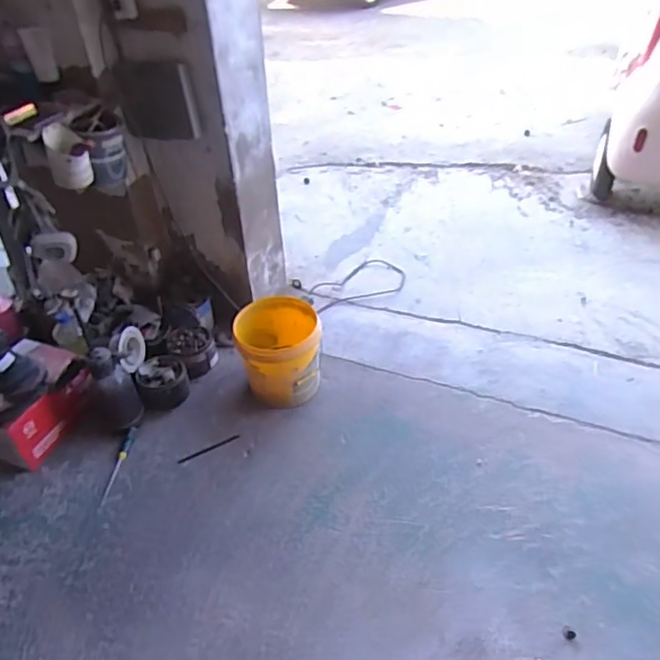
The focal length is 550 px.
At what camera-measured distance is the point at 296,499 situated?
1.474m

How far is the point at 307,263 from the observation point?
2464 mm

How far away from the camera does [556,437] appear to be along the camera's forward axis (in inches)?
63.14

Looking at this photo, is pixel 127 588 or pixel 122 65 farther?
pixel 122 65

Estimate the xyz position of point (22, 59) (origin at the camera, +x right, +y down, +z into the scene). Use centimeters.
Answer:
(-81.7, -71.9, 147.3)

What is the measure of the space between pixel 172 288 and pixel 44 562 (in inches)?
35.94

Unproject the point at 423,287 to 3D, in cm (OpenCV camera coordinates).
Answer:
(38.7, -17.7, 228.3)

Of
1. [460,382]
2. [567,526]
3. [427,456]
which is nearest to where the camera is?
[567,526]

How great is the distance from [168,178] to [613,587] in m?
1.636

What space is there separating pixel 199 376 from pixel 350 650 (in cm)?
95.6

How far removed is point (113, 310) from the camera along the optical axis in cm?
188.6

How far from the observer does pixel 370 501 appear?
1450 millimetres

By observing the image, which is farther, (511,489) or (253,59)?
(253,59)

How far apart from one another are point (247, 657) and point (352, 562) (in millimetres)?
307

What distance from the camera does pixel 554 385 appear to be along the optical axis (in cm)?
174.3

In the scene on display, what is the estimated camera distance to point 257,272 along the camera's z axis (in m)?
1.963

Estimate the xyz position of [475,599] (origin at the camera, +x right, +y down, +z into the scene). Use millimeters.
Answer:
(328, 607, 1247)

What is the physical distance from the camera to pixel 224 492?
1492mm

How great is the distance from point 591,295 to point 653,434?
764 millimetres

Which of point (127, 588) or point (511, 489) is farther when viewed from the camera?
point (511, 489)

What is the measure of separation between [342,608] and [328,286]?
1.328 metres

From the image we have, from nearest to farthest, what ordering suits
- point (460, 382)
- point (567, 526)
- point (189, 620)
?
point (189, 620)
point (567, 526)
point (460, 382)

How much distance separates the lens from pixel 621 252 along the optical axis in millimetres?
2509
